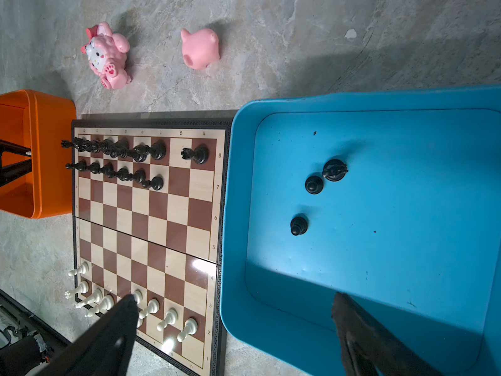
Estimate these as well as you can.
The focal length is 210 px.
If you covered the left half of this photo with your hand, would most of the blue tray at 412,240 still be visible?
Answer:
yes
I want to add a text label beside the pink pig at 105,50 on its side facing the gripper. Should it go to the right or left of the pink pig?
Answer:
right
